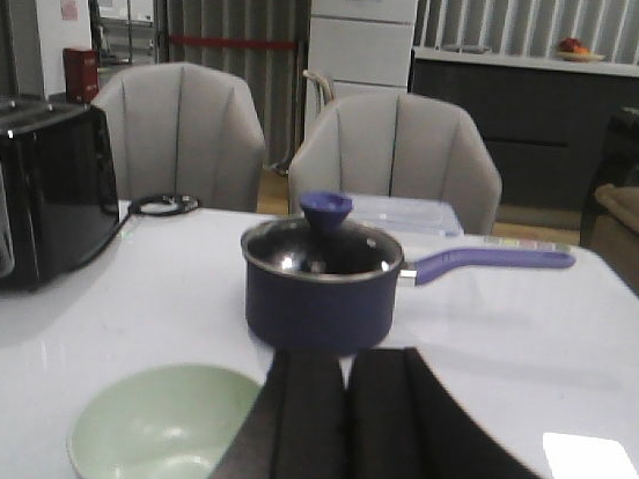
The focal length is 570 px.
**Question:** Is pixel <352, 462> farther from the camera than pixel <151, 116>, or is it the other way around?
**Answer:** Pixel <151, 116>.

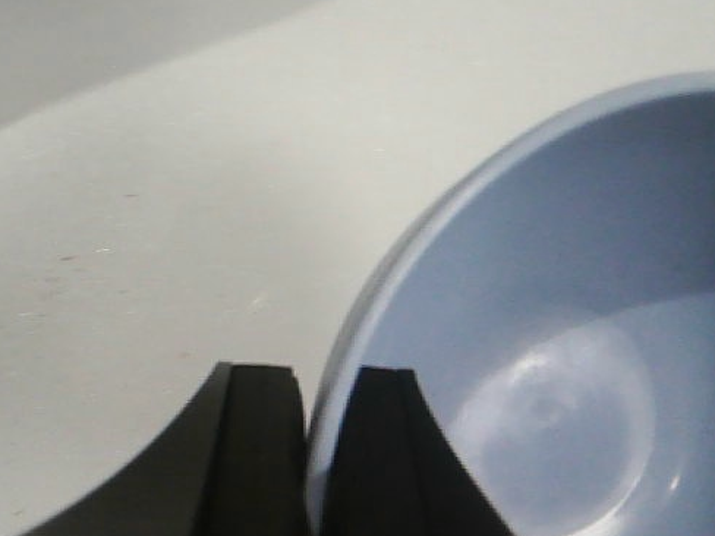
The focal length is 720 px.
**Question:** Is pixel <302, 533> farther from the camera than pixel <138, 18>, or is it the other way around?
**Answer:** Pixel <138, 18>.

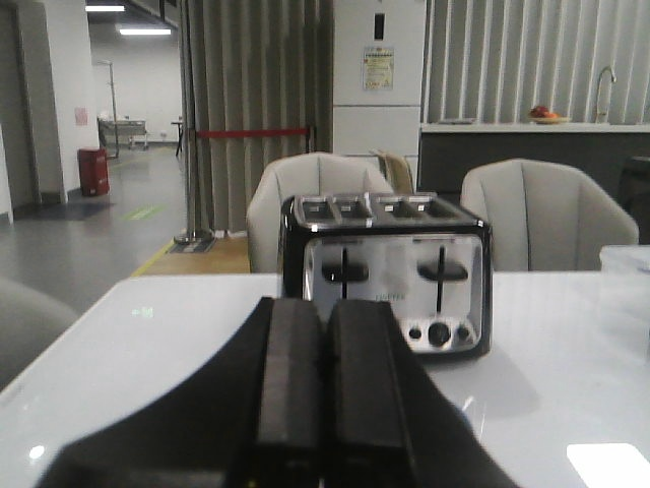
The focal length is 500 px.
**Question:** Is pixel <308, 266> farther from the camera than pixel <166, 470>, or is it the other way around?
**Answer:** Pixel <308, 266>.

